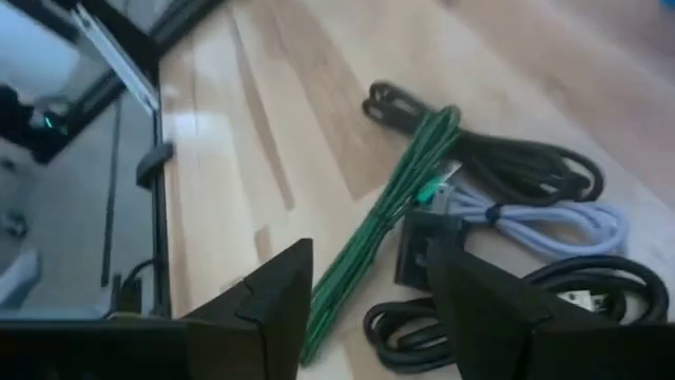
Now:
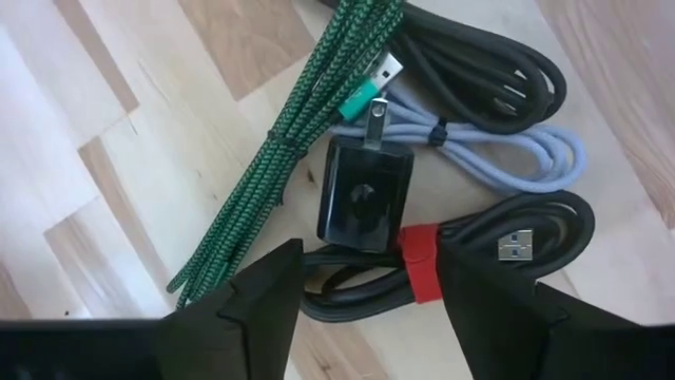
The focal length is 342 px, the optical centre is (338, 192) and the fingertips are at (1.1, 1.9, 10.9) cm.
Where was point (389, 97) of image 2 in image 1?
[457, 190]
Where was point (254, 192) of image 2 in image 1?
[354, 252]
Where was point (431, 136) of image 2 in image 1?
[488, 215]
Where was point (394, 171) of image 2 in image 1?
[449, 228]
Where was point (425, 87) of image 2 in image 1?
[485, 183]
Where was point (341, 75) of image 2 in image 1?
[417, 171]
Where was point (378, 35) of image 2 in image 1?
[442, 145]
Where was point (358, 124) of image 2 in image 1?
[431, 206]
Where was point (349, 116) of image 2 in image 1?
[423, 201]
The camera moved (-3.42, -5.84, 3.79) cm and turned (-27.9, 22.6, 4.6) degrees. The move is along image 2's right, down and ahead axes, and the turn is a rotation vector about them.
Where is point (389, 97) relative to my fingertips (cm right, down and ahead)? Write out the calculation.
Match in image 1: (457, 190)
Lens distortion: small
Corrected for the turn = (457, 190) rotated by (27.9, -22.6, -4.6) degrees = (313, 7)
Shift in y = 7 - 97 = -90 px
Pixels from centre = 7 - 192 = -185 px
Depth = (focal length × move down - pixels from centre × move ahead) / shift = (342 × (-5.84) - (-185) × 3.79) / (-90) = (-1997.28 - (-701.15)) / (-90) = -1296.13 / (-90) = 14.4 cm
Right of the camera = (x - centre x) × depth / focal length = (389 - 338) × 14.4 / 342 = 2.1 cm
Down from the camera = (y - centre y) × depth / focal length = (97 - 192) × 14.4 / 342 = -4.0 cm
Offset = (right, down, depth) - fingertips = (2.1, -4.0, 14.4) - (1.1, 1.9, 10.9) = (1.0, -5.9, 3.5) cm
Would the fingertips close on that exact spot? no
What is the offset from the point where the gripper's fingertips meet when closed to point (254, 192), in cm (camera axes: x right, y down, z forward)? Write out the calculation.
Match in image 1: (354, 252)
Lens distortion: small
Corrected for the turn = (354, 252) rotated by (27.9, -22.6, -4.6) degrees = (207, 82)
Shift in y = 82 - 192 = -110 px
Pixels from centre = 82 - 192 = -110 px
Depth = (focal length × move down - pixels from centre × move ahead) / shift = (342 × (-5.84) - (-110) × 3.79) / (-110) = (-1997.28 - (-416.9)) / (-110) = -1580.38 / (-110) = 14.4 cm
Right of the camera = (x - centre x) × depth / focal length = (254 - 338) × 14.4 / 342 = -3.5 cm
Down from the camera = (y - centre y) × depth / focal length = (192 - 192) × 14.4 / 342 = 0.0 cm
Offset = (right, down, depth) - fingertips = (-3.5, 0.0, 14.4) - (1.1, 1.9, 10.9) = (-4.6, -1.9, 3.5) cm
Would the fingertips close on that exact spot? no
